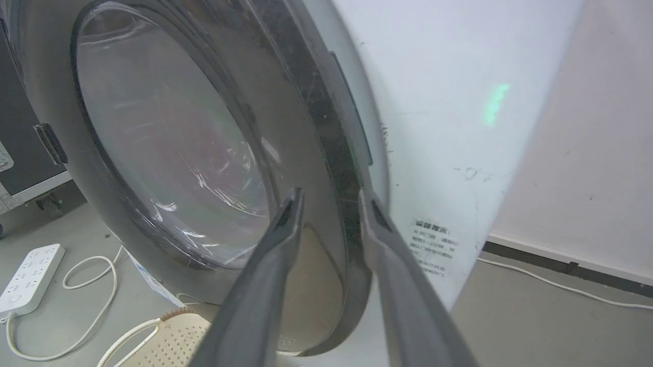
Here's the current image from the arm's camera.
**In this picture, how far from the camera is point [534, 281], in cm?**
67.1 cm.

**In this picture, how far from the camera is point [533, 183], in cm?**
60.7 cm.

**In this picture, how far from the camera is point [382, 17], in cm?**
12.1 cm.

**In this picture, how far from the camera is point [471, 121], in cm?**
12.5 cm.

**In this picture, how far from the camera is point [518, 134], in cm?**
11.9 cm.

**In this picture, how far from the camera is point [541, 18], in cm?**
9.6 cm.

